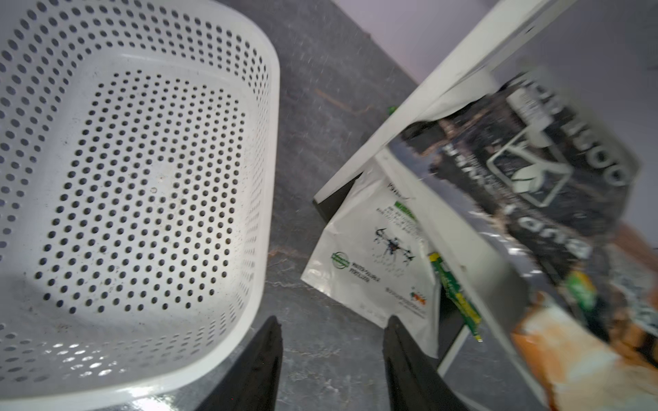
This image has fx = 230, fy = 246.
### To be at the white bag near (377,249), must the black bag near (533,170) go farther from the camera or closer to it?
farther

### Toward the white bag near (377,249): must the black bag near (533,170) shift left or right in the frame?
left

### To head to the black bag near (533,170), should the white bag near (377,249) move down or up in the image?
up

